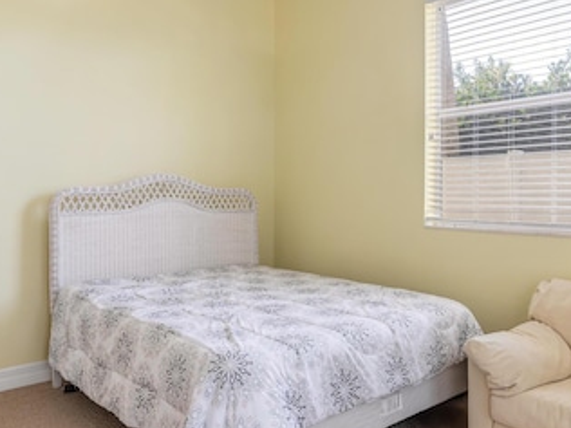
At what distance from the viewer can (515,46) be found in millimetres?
2880

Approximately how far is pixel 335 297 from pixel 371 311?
0.38 m

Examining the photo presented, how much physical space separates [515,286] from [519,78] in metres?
1.17

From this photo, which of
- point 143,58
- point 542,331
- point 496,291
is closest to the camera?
point 542,331

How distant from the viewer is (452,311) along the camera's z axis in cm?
271

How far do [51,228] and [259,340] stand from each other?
6.36ft

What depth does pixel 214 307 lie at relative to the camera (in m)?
2.76

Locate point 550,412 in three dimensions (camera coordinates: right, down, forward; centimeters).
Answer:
(102, 76, 199)

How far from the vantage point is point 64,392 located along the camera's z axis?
343 cm

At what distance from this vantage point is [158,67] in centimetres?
401

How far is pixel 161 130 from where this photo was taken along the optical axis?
405cm

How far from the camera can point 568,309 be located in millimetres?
2427

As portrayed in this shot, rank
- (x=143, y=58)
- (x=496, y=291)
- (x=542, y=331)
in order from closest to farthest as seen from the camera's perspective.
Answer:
(x=542, y=331), (x=496, y=291), (x=143, y=58)

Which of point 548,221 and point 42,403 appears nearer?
point 548,221

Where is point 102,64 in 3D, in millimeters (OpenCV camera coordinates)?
(-1248, -1042, 3765)

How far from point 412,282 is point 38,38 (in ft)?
9.46

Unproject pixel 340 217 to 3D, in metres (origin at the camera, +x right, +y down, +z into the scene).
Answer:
(0.43, 0.02, 4.00)

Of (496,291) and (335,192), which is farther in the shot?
(335,192)

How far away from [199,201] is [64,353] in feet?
4.62

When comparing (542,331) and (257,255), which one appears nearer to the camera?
(542,331)

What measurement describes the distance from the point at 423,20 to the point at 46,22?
2.44 m

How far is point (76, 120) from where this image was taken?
145 inches

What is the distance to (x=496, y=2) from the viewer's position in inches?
116
